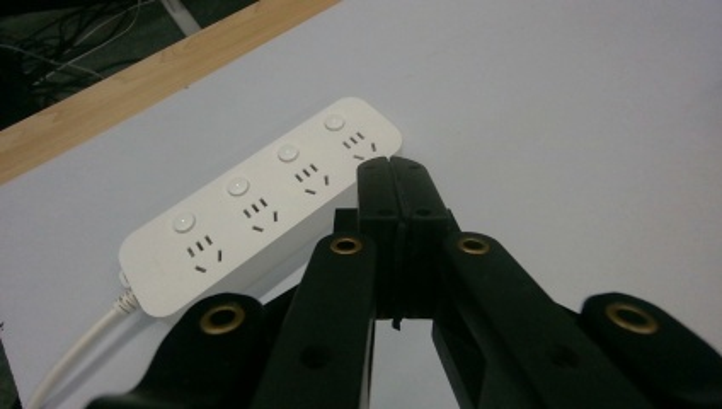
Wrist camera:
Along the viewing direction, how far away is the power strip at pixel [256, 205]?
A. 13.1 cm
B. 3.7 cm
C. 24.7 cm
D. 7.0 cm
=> C
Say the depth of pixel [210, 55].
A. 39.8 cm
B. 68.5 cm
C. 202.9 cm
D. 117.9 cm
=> A
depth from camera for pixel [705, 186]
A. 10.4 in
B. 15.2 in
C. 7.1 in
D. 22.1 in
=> A
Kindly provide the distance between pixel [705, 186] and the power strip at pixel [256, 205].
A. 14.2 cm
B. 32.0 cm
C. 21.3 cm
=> B
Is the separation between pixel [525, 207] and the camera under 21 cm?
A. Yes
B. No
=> B
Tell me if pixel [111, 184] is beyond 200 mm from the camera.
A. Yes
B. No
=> A
